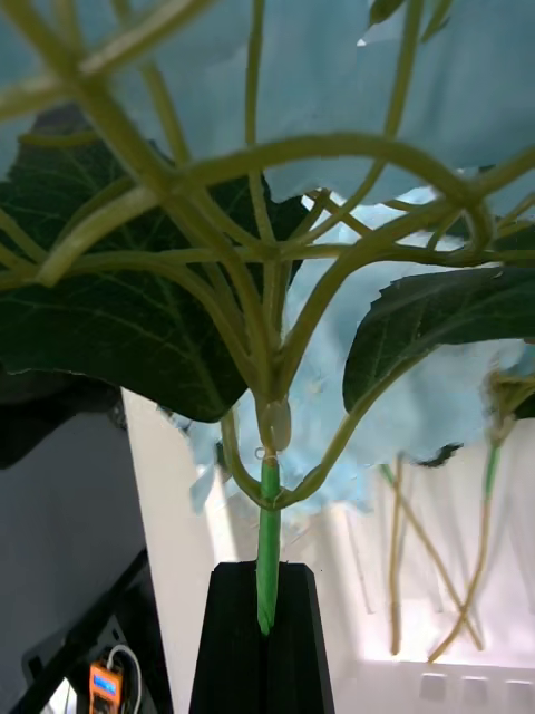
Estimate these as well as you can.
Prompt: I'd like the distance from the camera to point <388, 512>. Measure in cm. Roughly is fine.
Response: 31 centimetres

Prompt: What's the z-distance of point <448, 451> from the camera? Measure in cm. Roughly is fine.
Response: 30 centimetres

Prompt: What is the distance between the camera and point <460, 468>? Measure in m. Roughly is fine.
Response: 0.29 metres

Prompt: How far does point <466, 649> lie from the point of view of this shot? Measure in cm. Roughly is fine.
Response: 29 centimetres

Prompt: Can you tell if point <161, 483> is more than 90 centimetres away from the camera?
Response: no

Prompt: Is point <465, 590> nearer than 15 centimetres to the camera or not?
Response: no

